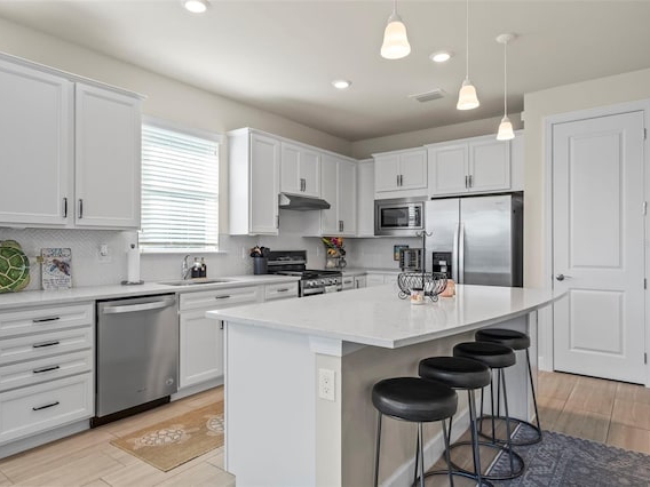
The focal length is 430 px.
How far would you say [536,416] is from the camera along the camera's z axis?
2.80 metres

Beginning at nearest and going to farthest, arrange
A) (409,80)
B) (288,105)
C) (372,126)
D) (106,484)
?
(106,484) < (409,80) < (288,105) < (372,126)

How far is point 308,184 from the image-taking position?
16.8ft

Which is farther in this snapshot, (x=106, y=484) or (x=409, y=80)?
(x=409, y=80)

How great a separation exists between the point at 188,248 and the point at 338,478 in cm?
293

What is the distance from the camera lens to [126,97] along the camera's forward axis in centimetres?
324

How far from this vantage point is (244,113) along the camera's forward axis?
470 centimetres

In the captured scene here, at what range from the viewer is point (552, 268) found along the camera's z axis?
13.9 feet

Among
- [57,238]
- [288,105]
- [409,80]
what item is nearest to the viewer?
[57,238]

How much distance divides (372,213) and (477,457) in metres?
4.10

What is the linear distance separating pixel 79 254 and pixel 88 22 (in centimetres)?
167

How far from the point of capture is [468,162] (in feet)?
16.1

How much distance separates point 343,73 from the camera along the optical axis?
3870 millimetres

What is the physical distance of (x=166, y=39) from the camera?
318cm

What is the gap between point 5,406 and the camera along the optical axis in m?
2.39

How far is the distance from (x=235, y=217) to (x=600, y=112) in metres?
3.64

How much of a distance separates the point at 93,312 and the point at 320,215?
3133mm

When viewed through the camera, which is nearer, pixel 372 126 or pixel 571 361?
pixel 571 361

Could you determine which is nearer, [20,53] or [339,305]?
[339,305]

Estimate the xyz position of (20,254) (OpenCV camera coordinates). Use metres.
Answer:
(-2.06, 0.07, 2.86)

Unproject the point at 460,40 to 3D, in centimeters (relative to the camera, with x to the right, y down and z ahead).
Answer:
(102, -153, 324)

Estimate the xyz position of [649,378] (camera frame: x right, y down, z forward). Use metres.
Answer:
(2.84, 1.19, 3.79)

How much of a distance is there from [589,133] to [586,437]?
9.01 feet
